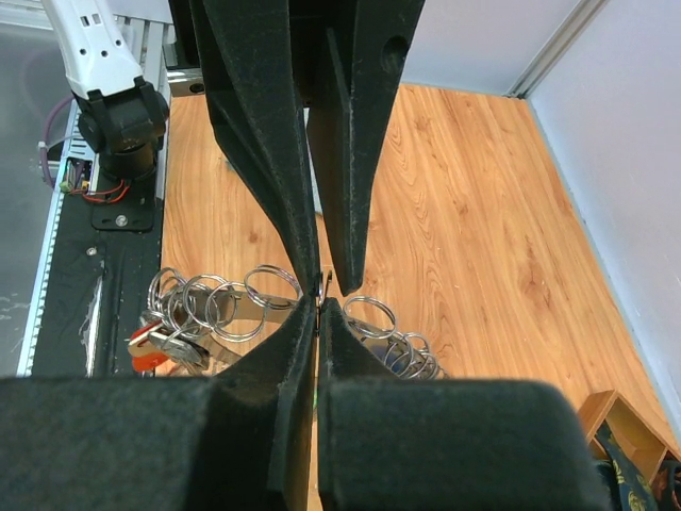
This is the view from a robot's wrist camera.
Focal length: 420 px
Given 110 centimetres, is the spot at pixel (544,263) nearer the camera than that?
Yes
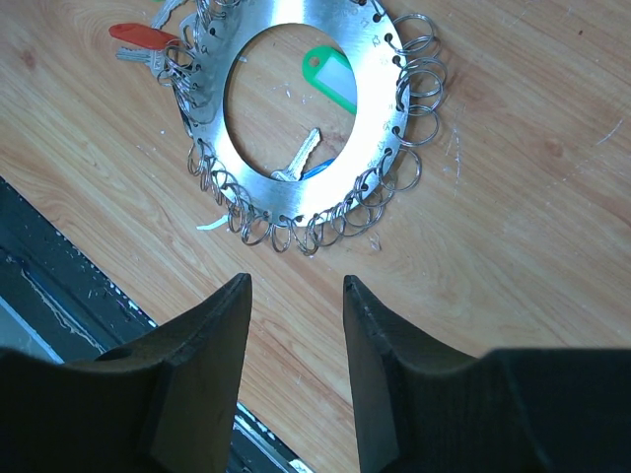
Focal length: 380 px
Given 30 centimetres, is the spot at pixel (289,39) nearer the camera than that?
Yes
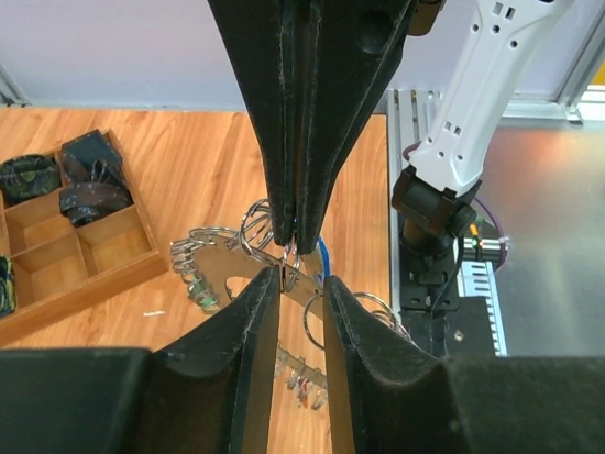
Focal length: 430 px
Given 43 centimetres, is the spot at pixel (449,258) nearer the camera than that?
No
